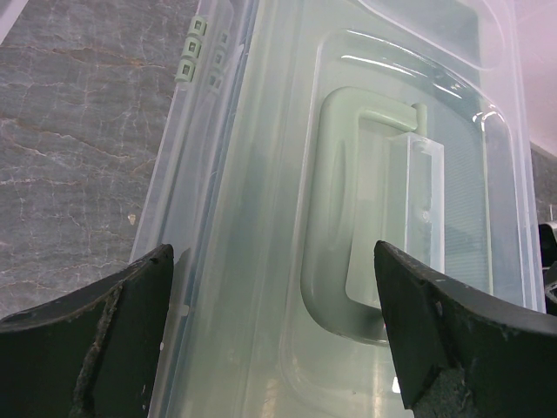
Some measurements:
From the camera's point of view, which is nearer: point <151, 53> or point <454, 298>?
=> Point <454, 298>.
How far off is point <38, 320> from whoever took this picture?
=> 3 inches.
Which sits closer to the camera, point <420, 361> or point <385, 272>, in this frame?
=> Point <420, 361>.
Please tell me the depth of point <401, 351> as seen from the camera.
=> 5 inches.
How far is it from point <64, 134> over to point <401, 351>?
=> 12 inches.
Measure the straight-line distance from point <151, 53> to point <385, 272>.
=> 13 inches.
